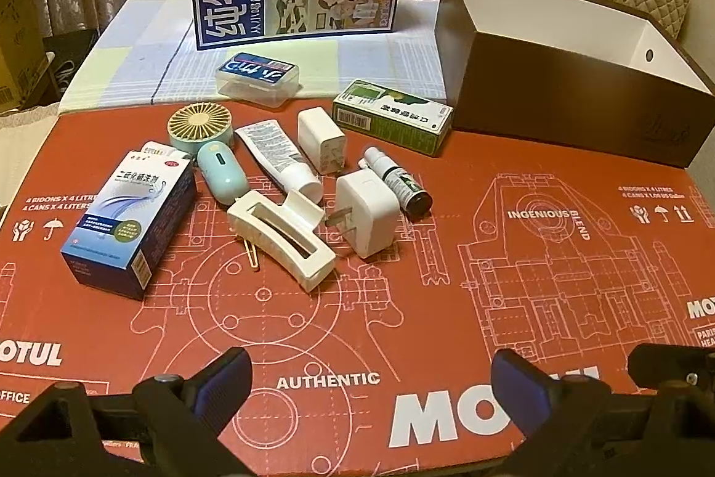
If this image were split down the middle into two tiles, which tile would hold the mint fan, left or right? -> left
To move the blue-white medicine box at [129, 221] closer to the middle of the picture, which way would it have to go, left or right? -> right
With pixel x increasing to the right, is the image centre's x minus the mint fan's x-coordinate positive or negative? -> positive
Which side of the frame should the arm head for if it wants to avoid the blue-white medicine box at [129, 221]: right or left? -> right
